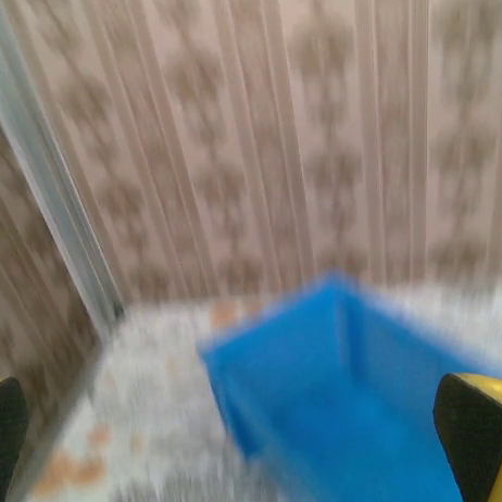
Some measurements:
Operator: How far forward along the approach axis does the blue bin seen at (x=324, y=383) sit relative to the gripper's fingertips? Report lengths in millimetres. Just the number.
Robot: 258
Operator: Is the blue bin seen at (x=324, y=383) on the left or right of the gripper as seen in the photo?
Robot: right
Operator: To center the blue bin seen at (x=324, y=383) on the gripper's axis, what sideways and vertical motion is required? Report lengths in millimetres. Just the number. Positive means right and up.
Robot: 103, -248
